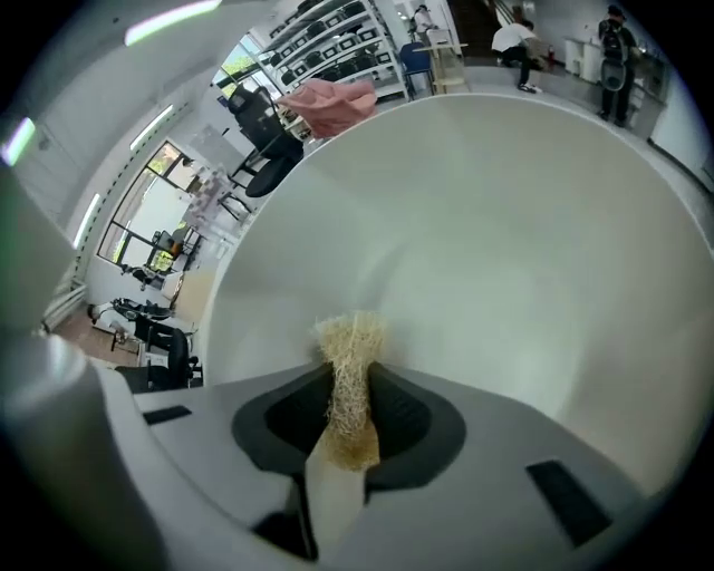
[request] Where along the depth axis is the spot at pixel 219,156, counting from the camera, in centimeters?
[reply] Close to 323.1 cm.
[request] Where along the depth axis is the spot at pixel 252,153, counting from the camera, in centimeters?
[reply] Close to 406.5 cm.
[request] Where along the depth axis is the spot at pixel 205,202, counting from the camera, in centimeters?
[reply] Close to 155.7 cm.
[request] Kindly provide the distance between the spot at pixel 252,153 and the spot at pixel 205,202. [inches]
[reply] Estimated: 165.8 in.
